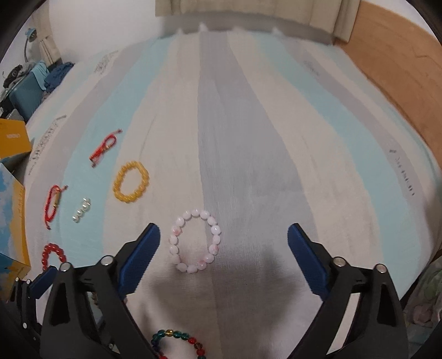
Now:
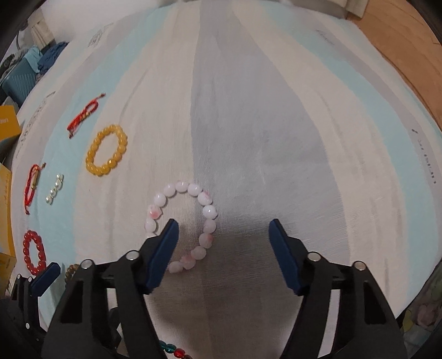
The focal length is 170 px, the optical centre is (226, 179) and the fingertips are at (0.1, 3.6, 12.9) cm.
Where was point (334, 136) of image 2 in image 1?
[310, 170]
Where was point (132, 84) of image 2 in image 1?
[145, 123]
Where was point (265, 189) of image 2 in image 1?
[255, 214]
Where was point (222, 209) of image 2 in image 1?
[224, 228]
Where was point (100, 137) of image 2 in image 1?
[124, 170]
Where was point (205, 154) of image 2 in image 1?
[211, 188]
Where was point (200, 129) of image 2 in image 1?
[206, 168]
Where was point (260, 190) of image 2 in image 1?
[251, 214]
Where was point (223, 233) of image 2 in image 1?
[226, 244]
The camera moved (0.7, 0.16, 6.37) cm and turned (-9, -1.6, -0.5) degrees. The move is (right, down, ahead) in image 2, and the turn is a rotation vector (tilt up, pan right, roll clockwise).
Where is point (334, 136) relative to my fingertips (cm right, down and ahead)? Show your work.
Same point in image 1: (310, 170)
Lens distortion: too large to triangulate
Estimated depth ≈ 18.0 cm
Right of the camera ≈ 13.9 cm
Down from the camera ≈ -5.5 cm
Offset = (right, down, depth) - fingertips = (13.9, -5.5, 18.0) - (0.1, 3.6, 12.9) = (13.8, -9.1, 5.1) cm
Between the fingers? no
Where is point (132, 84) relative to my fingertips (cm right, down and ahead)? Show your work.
Same point in image 1: (145, 123)
Lens distortion: too large to triangulate
Estimated depth ≈ 22.0 cm
Right of the camera ≈ -15.7 cm
Down from the camera ≈ -16.0 cm
Offset = (right, down, depth) - fingertips = (-15.7, -16.0, 22.0) - (0.1, 3.6, 12.9) = (-15.8, -19.6, 9.1) cm
Between the fingers? no
